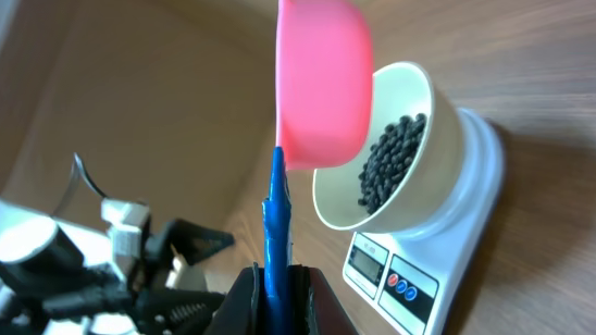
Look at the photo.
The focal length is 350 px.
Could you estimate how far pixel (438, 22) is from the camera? 479 millimetres
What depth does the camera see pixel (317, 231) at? 567 millimetres
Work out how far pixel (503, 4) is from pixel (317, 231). 385 millimetres
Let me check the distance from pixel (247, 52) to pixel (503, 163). 862 millimetres
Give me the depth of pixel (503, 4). 386 millimetres
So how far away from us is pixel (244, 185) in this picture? 1052 millimetres
